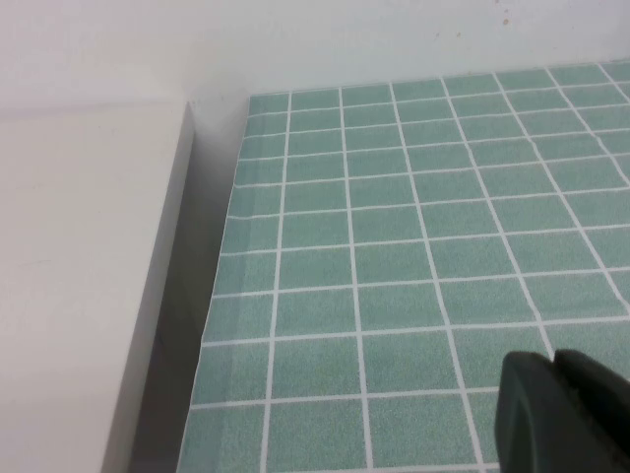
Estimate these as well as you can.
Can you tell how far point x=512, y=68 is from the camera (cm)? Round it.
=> 58 centimetres.
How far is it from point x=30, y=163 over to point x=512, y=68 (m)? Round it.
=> 0.45 metres.
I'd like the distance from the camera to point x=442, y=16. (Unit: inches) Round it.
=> 22 inches.
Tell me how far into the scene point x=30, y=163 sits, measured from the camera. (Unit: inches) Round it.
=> 20 inches.
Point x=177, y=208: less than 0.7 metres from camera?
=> Yes.
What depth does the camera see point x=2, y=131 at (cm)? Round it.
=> 57 centimetres.
